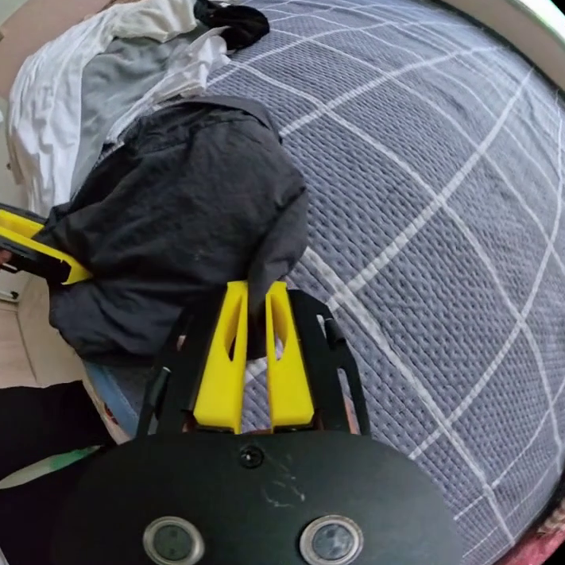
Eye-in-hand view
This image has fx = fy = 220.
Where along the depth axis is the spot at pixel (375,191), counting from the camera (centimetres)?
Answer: Its depth is about 23.1 cm.
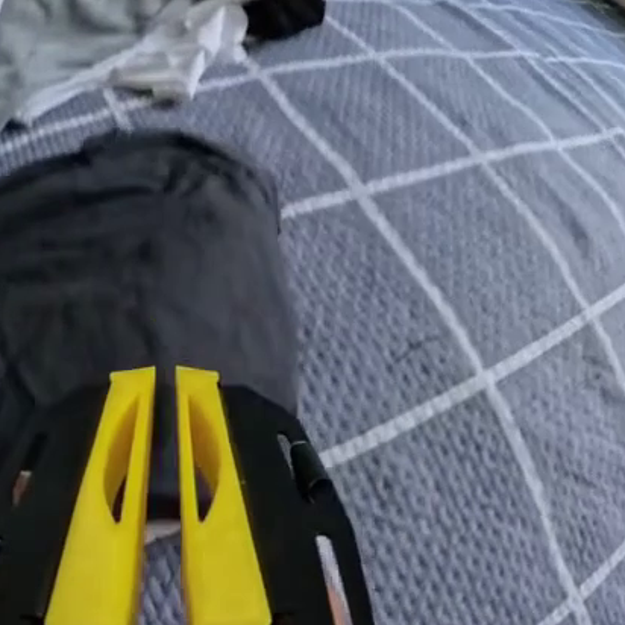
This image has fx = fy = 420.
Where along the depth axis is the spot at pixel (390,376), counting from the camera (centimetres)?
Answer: Its depth is about 31.8 cm.
